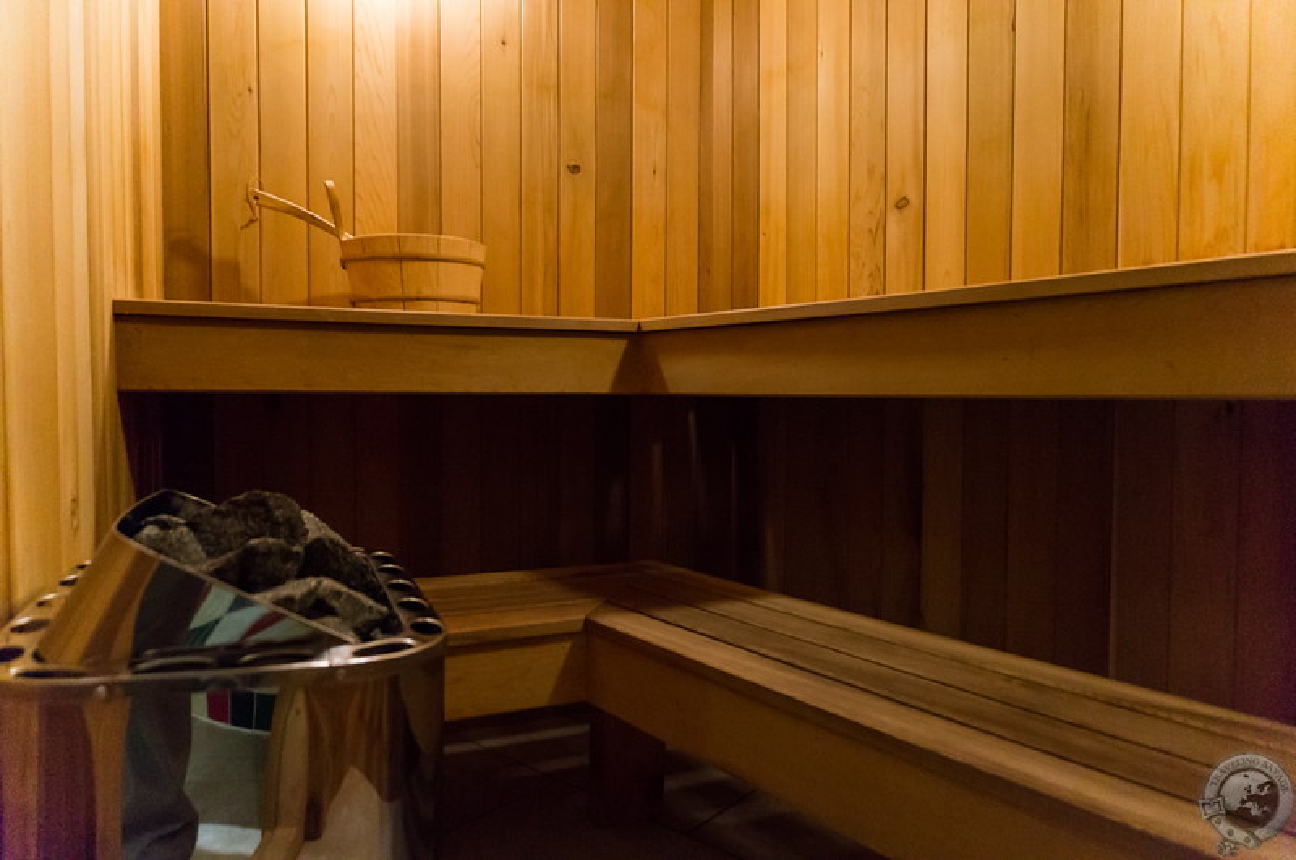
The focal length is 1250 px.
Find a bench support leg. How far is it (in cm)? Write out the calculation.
Location: (624, 771)
Endpoints: (611, 715), (632, 821)
Span in pixels = √((632 − 611)² + (821 − 715)²) = 108 px
Actual span ≈ 19.4 cm
Depth = focal length × actual span ÷ span in pixels = 1250 × 19.4 ÷ 108 = 224.5 cm
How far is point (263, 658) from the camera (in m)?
1.333
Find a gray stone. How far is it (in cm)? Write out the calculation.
Location: (248, 522)
Endpoints: (191, 528), (300, 515)
Span in pixels = √((300 − 191)² + (528 − 515)²) = 110 px
Actual span ≈ 13.6 cm
Depth = focal length × actual span ÷ span in pixels = 1250 × 13.6 ÷ 110 = 154.5 cm
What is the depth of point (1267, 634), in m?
1.794
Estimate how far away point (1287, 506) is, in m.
1.779
